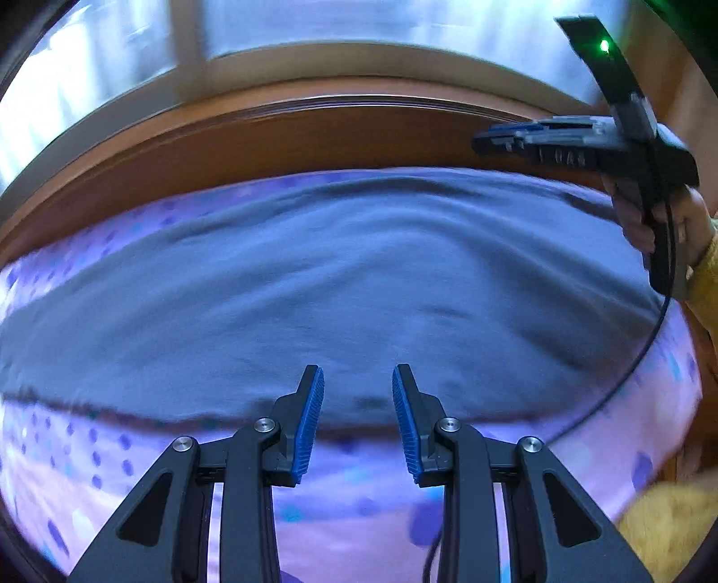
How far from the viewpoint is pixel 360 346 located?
16.5cm

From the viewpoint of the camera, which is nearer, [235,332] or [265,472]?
[265,472]

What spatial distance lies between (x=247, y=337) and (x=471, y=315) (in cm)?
14.8

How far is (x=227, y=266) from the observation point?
0.193m

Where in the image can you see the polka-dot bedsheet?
(113, 453)

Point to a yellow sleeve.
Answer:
[704, 286]

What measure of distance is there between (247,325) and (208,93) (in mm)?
289

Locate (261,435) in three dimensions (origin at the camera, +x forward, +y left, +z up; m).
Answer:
(0.073, 0.028, -0.040)

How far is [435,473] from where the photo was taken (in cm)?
6.3

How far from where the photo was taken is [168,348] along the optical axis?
0.553ft

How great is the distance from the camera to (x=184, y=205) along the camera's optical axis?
23.0 cm

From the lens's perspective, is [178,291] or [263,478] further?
[178,291]

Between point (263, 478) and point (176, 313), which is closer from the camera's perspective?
point (263, 478)

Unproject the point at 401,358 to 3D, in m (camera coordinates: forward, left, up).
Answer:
(0.160, -0.027, -0.034)

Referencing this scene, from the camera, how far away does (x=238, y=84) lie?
0.226 meters

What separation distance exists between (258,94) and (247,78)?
0.168ft

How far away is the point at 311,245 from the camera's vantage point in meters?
0.203

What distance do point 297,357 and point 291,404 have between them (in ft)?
0.252

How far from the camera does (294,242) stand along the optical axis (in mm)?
205

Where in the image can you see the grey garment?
(340,295)
